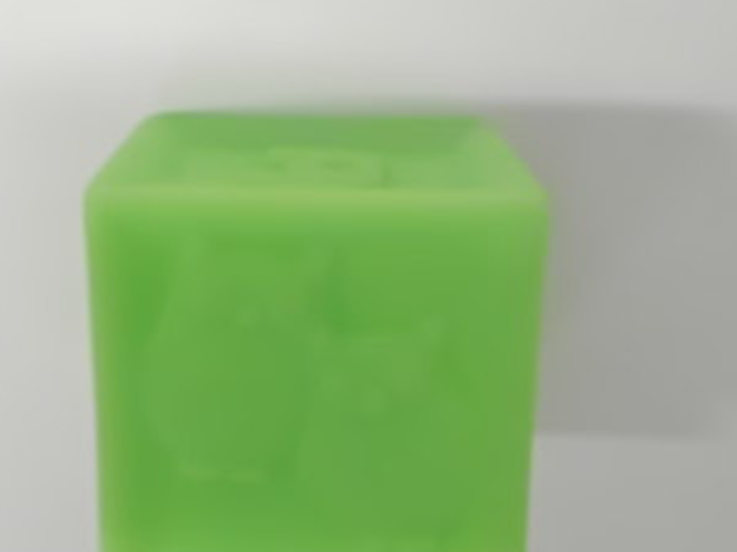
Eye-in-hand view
[request] What depth does the camera see the point at [451, 302] at?
(1) 70 millimetres
(2) 212 millimetres
(3) 146 millimetres
(4) 101 millimetres
[reply] (3)
[request] Give me the depth of the point at [222, 438].
(1) 151 millimetres
(2) 79 millimetres
[reply] (1)
[request] Work out how far the point at [319, 334] is from the camera's viewpoint.
(1) 275 millimetres
(2) 148 millimetres
[reply] (2)
[request] In this picture, how far from the camera is the point at [458, 86]?
(1) 1002 millimetres
(2) 576 millimetres
(3) 331 millimetres
(4) 190 millimetres
[reply] (4)
[request] What's the depth to the point at [706, 536]?
(1) 211 millimetres
(2) 394 millimetres
(3) 113 millimetres
(4) 61 millimetres
[reply] (1)
